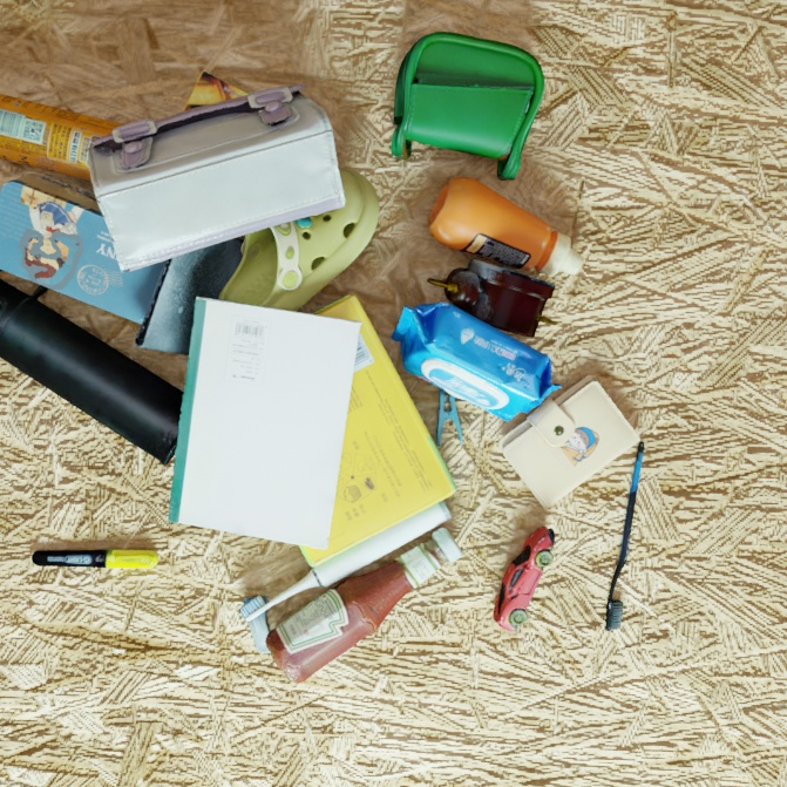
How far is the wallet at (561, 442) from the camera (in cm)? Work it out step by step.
Opposite edges: (519, 477), (616, 405)
Actual size ≈ 11.6 cm
Size in pixels = √((616 - 519)² + (477 - 405)²) = 121 px
Focal length ≈ 1080 px
Distance = focal length · actual size / size in pixels = 1080 · 11.6 / 121 = 103.5 cm
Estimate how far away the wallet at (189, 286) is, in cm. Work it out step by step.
Opposite edges: (237, 239), (169, 353)
Actual size ≈ 12.2 cm
Size in pixels = √((237 - 169)² + (353 - 239)²) = 133 px
Distance = focal length · actual size / size in pixels = 1080 · 12.2 / 133 = 99.1 cm
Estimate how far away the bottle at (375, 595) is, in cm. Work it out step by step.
Opposite edges: (275, 662), (454, 538)
Actual size ≈ 20.9 cm
Size in pixels = √((454 - 275)² + (662 - 538)²) = 218 px
Distance = focal length · actual size / size in pixels = 1080 · 20.9 / 218 = 103.5 cm
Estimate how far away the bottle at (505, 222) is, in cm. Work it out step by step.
Opposite edges: (430, 212), (581, 257)
Actual size ≈ 14.7 cm
Size in pixels = √((581 - 430)² + (257 - 212)²) = 158 px
Distance = focal length · actual size / size in pixels = 1080 · 14.7 / 158 = 100.5 cm
